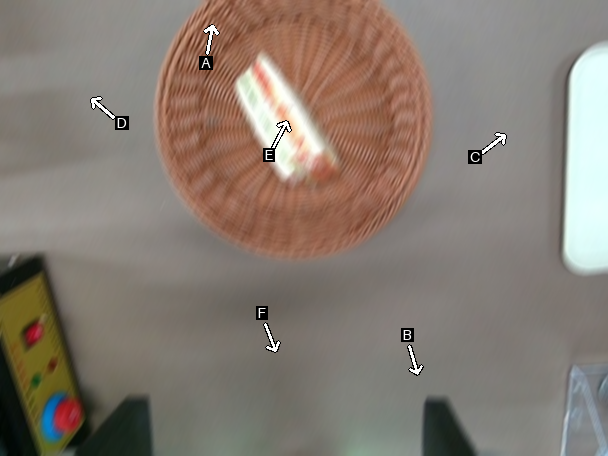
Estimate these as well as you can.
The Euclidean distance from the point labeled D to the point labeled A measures 17.6 centimeters.
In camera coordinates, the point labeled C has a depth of 53.7 centimeters.
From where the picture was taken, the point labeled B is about 62.8 centimeters away.
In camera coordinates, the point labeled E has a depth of 45.0 centimeters.
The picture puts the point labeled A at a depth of 48.7 centimeters.
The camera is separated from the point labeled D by 55.6 centimeters.
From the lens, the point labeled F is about 63.0 centimeters away.
